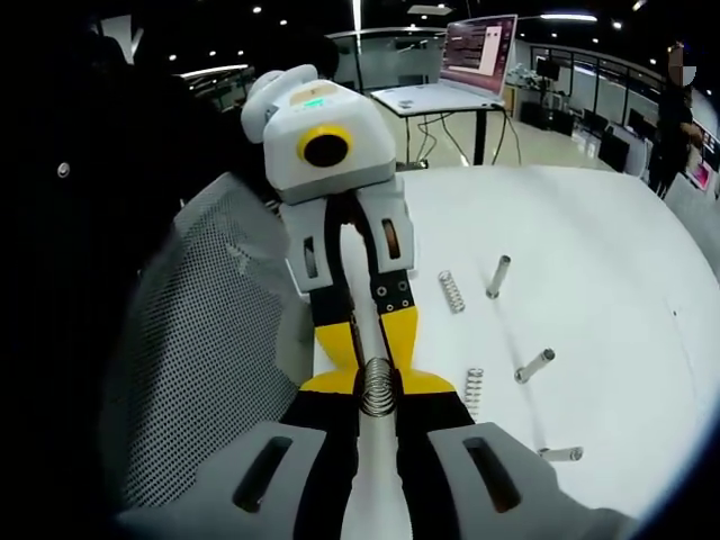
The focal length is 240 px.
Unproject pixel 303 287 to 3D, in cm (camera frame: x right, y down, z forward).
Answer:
(-3.9, 1.2, 13.8)

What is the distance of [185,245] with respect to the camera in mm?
165

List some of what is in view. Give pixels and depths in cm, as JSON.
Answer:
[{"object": "spring", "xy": [379, 388], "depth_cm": 11.1}]

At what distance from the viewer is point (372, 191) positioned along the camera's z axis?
145 mm

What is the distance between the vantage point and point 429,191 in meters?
0.419

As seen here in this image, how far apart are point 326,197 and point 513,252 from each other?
0.272m

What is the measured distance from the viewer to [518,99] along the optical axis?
3.025 meters

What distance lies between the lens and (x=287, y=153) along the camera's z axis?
102mm

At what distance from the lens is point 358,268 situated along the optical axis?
1.028ft

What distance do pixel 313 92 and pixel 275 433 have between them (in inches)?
5.56

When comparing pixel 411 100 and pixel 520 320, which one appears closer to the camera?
pixel 520 320

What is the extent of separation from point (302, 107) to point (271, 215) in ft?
0.663

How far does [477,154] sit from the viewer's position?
2.284 feet

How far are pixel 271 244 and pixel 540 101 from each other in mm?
5043

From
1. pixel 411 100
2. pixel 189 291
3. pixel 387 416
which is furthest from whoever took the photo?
pixel 411 100

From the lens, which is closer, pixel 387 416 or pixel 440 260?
pixel 387 416

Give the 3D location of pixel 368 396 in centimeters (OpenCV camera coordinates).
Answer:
(0.0, 6.5, 10.8)

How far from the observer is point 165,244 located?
14.7 cm
